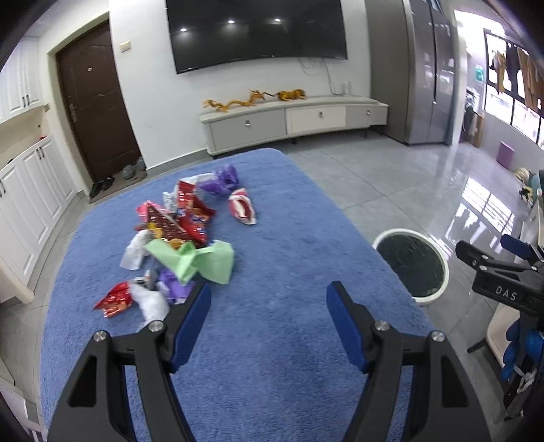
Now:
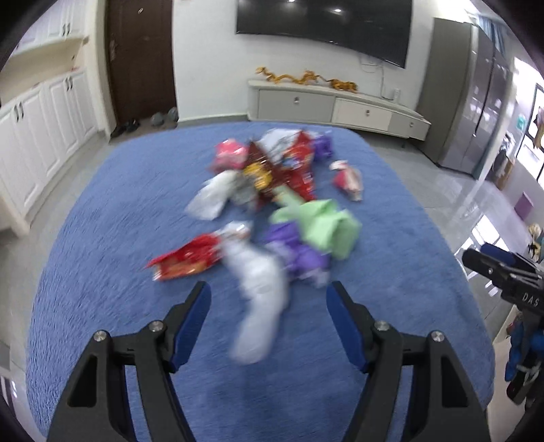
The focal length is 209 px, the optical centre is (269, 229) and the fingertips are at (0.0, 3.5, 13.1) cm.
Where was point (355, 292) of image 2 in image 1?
[233, 312]
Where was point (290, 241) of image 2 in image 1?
[167, 279]
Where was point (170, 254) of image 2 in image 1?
[103, 299]
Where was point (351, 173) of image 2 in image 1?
[239, 201]
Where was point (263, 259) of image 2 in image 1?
[152, 295]
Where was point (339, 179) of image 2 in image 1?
[232, 209]
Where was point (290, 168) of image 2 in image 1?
[180, 216]
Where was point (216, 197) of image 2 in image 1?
[138, 251]
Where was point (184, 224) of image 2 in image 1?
[123, 275]
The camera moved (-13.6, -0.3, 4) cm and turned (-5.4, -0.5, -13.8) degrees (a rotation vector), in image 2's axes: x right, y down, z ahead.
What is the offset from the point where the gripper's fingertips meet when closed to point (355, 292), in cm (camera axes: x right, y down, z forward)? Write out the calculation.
In image 1: (233, 312)
Lens distortion: too large to triangulate
Depth ≈ 17.9 cm
Right of the camera ≈ 8.1 cm
Down from the camera ≈ 6.0 cm
From the fingertips = (right, down, depth) - fingertips = (8.1, 6.0, 17.9) - (0.0, 3.5, 13.1) = (8.1, 2.5, 4.8) cm
Would the fingertips close on that exact spot? no
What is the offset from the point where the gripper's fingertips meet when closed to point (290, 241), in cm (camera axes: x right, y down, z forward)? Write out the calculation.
In image 1: (167, 279)
Lens distortion: too large to triangulate
Depth ≈ 17.7 cm
Right of the camera = (x - centre x) × depth / focal length = (290 - 269) × 17.7 / 209 = 1.8 cm
Down from the camera = (y - centre y) × depth / focal length = (241 - 229) × 17.7 / 209 = 1.0 cm
From the fingertips = (right, down, depth) - fingertips = (1.8, 1.0, 17.7) - (0.0, 3.5, 13.1) = (1.8, -2.5, 4.6) cm
Would the fingertips close on that exact spot? no
